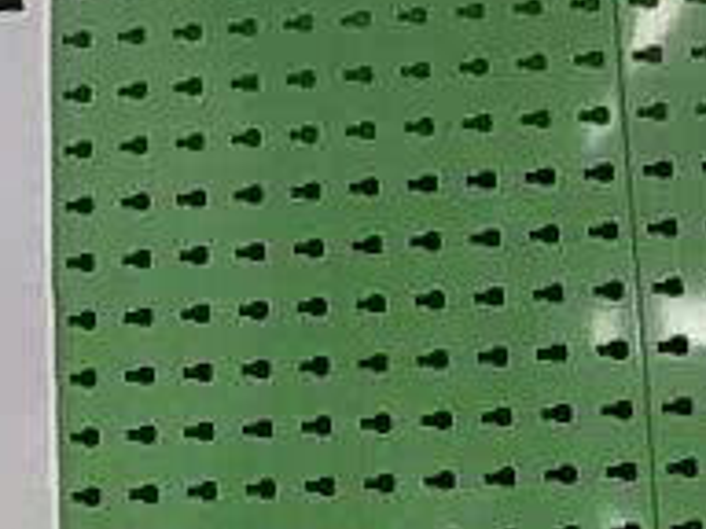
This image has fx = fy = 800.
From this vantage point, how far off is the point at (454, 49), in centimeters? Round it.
Approx. 71 cm

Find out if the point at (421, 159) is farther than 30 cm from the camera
Yes

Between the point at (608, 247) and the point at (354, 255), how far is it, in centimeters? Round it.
Approx. 22 cm

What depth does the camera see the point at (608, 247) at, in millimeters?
Approx. 674 mm

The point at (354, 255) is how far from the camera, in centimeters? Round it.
Approx. 69 cm

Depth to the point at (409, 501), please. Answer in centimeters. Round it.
Approx. 66 cm

